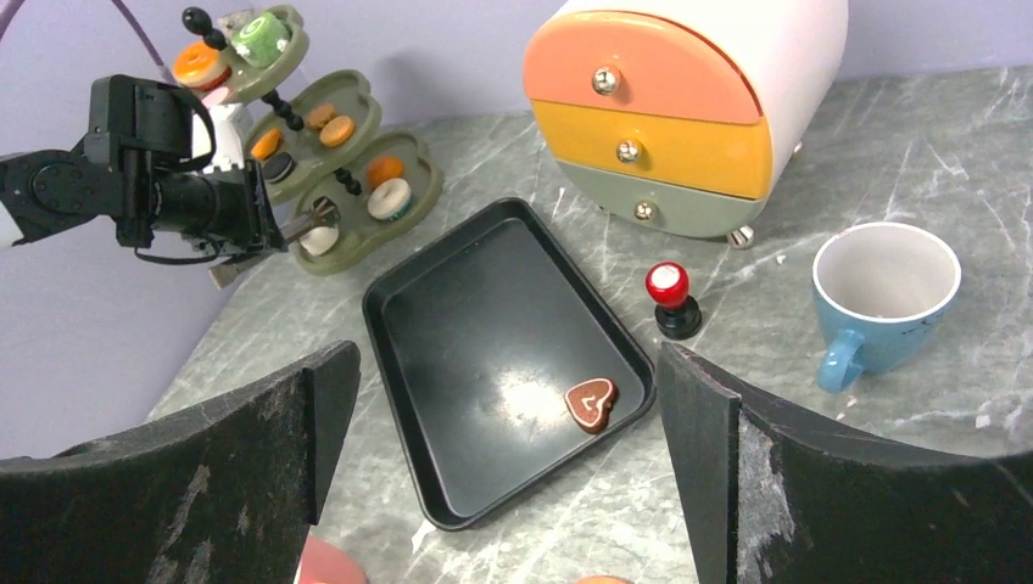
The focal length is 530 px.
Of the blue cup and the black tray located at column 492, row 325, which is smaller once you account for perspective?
the blue cup
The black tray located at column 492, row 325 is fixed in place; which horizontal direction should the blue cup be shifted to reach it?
left
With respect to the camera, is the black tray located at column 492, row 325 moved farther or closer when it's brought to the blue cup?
closer
